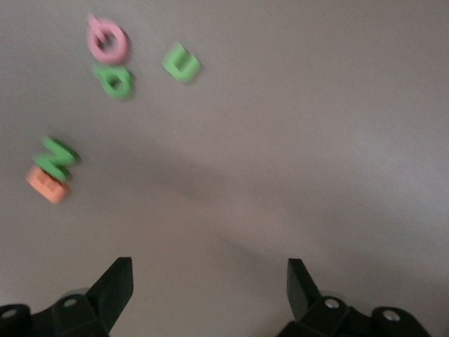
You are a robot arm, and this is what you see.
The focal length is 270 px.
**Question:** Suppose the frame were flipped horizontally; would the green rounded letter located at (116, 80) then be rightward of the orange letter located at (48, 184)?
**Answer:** no

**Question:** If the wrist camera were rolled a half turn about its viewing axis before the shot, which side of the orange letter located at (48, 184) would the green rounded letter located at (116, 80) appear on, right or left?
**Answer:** left

